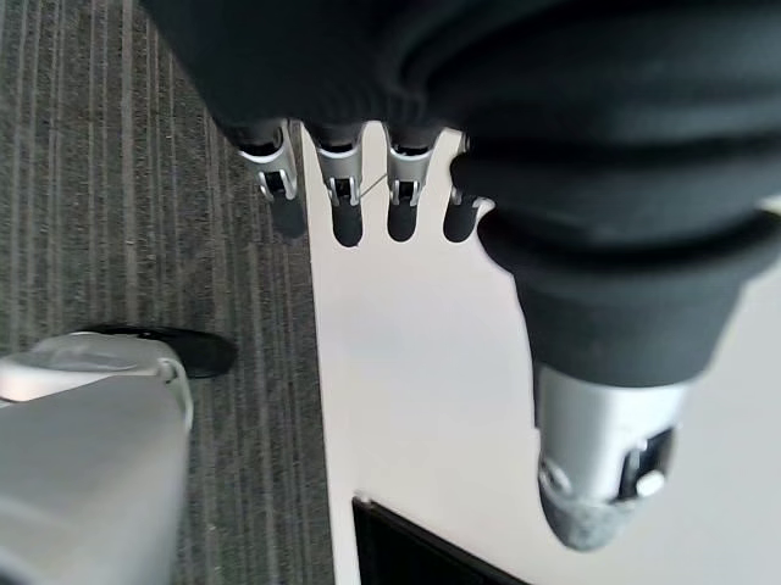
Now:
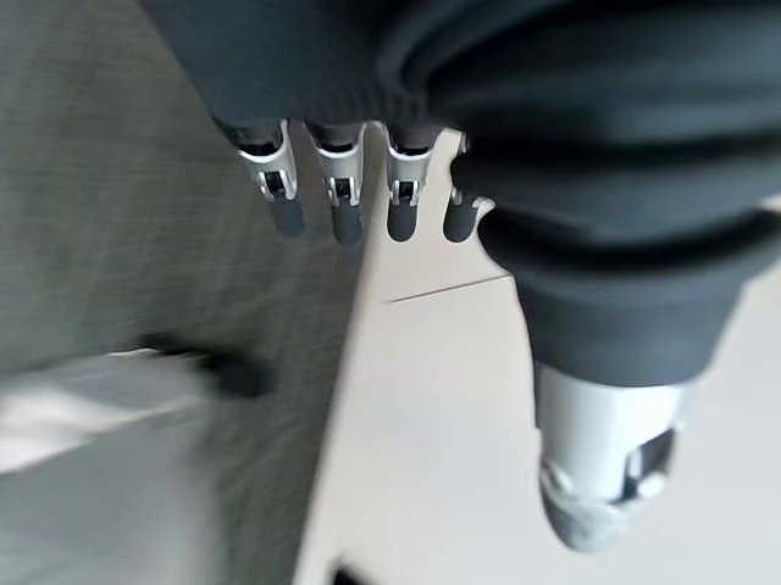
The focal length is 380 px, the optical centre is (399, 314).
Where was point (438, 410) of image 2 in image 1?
[395, 328]
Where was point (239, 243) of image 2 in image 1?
[122, 227]
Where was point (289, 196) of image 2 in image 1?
on the gripper
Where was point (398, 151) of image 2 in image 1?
on the gripper
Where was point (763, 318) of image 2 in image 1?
hidden
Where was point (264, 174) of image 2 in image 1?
on the gripper
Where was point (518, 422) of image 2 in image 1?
[469, 306]
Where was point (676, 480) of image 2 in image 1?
hidden
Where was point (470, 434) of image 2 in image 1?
[430, 339]
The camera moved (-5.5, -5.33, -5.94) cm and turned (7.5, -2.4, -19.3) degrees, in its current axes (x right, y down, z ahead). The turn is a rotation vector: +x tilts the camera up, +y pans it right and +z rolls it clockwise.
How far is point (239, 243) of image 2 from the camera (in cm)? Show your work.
In image 1: (122, 227)
Lens distortion: small
Corrected for the turn = (122, 227) rotated by (-7.5, 2.4, 19.3) degrees = (188, 201)
Parallax in x = 188 - 239 = -51 px
Pixels from centre = 188 - 399 = -211 px
Depth = (focal length * move right - pixels from centre * move ahead) / parallax = (380 * (-5.5) - (-211) * (-5.94)) / (-51) = (-2090 - 1253.34) / (-51) = -3343.34 / (-51) = 65.6 cm
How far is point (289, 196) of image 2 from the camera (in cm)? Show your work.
In image 1: it moves with the camera, so can't triangulate
Depth ≈ 14.7 cm
